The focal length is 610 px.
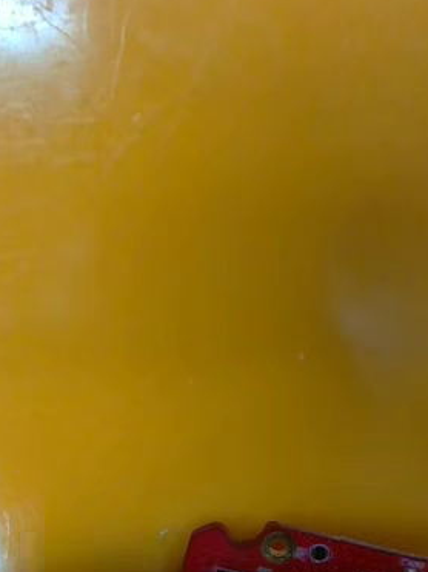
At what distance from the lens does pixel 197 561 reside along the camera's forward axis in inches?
3.94

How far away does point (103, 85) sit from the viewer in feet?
0.27

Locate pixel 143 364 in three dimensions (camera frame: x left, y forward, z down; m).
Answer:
(0.011, 0.094, 0.012)

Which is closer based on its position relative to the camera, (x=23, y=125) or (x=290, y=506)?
(x=23, y=125)

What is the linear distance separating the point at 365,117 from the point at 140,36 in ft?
0.11

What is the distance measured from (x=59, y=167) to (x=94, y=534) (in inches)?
2.40

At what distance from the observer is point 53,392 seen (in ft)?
0.31

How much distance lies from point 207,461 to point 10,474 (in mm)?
32

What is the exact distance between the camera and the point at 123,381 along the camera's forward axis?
94 millimetres

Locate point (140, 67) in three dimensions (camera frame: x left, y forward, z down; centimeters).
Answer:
(1.0, 8.3, -2.9)

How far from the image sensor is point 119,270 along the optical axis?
0.09 m

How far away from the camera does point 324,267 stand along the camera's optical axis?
9.3 centimetres

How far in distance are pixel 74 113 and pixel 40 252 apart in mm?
20

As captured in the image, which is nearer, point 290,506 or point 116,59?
point 116,59

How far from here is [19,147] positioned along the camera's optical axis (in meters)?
0.08

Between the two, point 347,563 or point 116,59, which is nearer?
point 116,59

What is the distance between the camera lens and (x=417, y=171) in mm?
91

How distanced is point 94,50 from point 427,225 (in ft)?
0.18

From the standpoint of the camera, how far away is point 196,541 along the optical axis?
0.10 metres

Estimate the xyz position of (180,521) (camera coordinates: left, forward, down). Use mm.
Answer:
(6, 102, 41)

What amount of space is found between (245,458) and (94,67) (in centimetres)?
6.4
